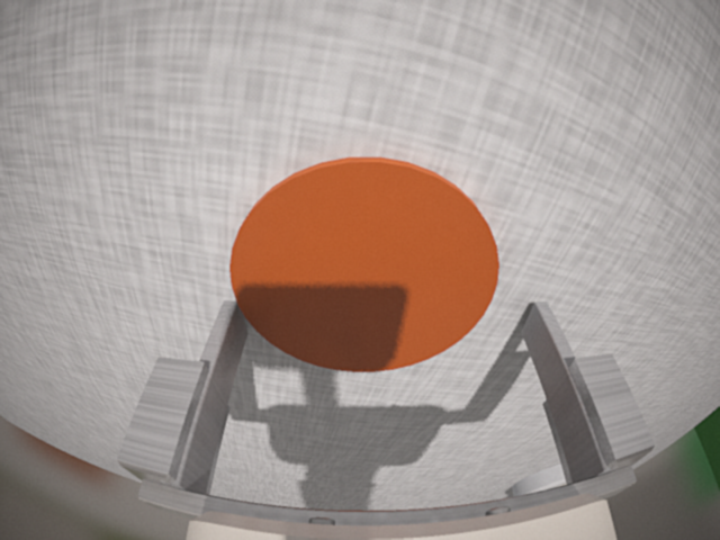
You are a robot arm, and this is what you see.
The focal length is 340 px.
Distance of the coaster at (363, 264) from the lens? 99 millimetres.
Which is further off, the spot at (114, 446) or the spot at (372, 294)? The spot at (114, 446).
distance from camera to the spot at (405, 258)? 97 millimetres.
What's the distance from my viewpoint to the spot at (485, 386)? 150 millimetres.
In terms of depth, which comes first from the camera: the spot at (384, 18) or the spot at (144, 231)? The spot at (384, 18).
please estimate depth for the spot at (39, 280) 109 millimetres.
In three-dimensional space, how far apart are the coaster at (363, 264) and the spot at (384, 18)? 66 millimetres.
